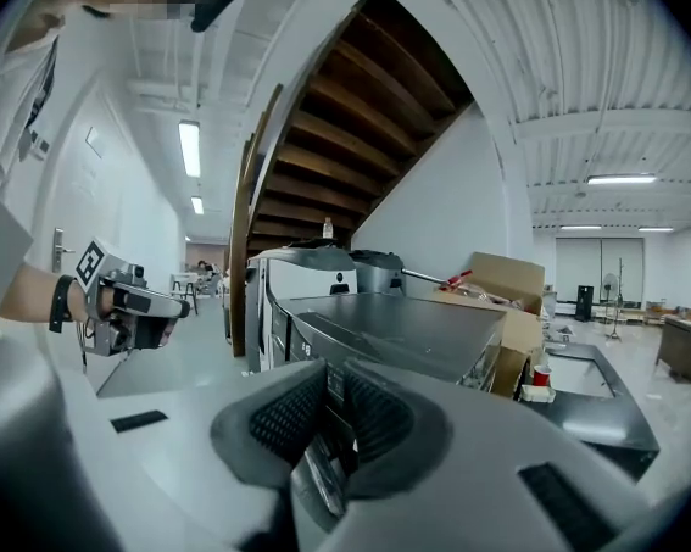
[request] Need depth of the spot at pixel (193, 179) from the camera.
[reply] 7.9 ft
[request] Does the spot at pixel (400, 235) lie beyond 2 ft of the camera?
[reply] yes
[request] How far back from the lens is the spot at pixel (335, 201)?
[reply] 5.5 ft
